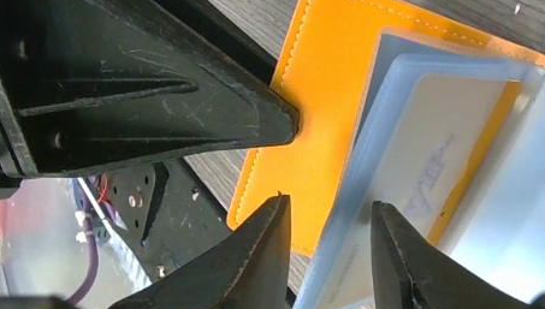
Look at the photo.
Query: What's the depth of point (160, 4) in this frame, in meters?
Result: 0.162 meters
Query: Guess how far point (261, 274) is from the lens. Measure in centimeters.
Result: 10.1 centimeters
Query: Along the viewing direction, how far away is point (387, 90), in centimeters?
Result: 12.7 centimeters
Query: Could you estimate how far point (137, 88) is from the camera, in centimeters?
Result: 15.6 centimeters
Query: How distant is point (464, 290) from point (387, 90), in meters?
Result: 0.061 meters
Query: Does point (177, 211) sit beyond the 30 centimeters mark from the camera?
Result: Yes
